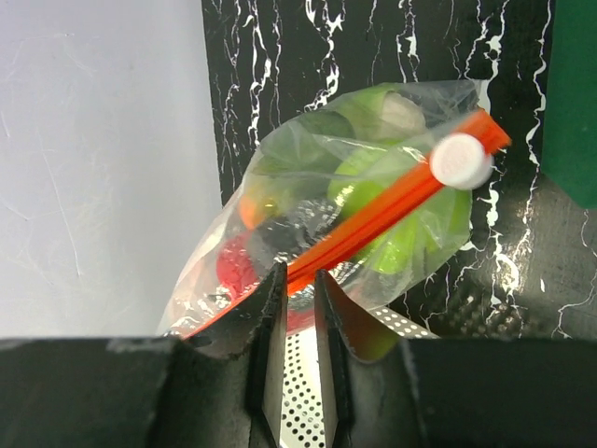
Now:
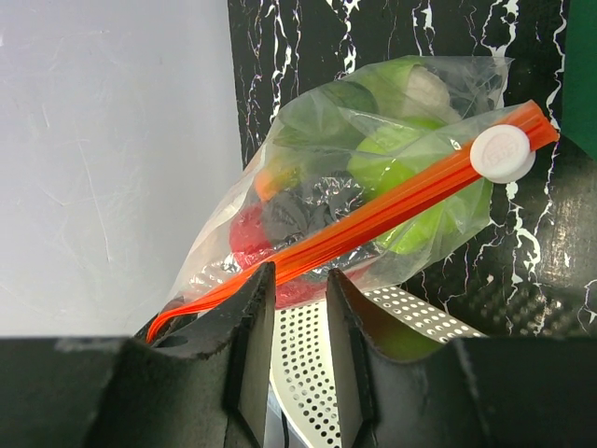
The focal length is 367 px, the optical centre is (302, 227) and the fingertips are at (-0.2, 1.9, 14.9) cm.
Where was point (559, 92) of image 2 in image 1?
[538, 130]
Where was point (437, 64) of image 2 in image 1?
[411, 90]
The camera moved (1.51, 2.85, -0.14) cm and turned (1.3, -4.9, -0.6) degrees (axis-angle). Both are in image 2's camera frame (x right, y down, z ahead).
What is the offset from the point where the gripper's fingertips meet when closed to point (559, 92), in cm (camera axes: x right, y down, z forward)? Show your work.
Same point in image 1: (538, 130)
Lens distortion: small
Without the rotation = (538, 130) rotated by (-1.3, 4.9, 0.6) degrees = (585, 136)
Disparity in y = 136 - 92 = 44 px
Pixels from centre = 136 - 227 = -91 px
Depth = (focal length * move down - pixels from centre * move ahead) / disparity = (367 * 2.85 - (-91) * (-0.14)) / 44 = (1045.95 - 12.74) / 44 = 1033.21 / 44 = 23.5 cm
Right of the camera ~ 16.7 cm
Down from the camera ~ -8.8 cm
From the fingertips = (right, down, depth) - fingertips = (16.7, -8.8, 23.5) - (-0.2, 1.9, 14.9) = (16.9, -10.7, 8.6) cm
Between the fingers? no
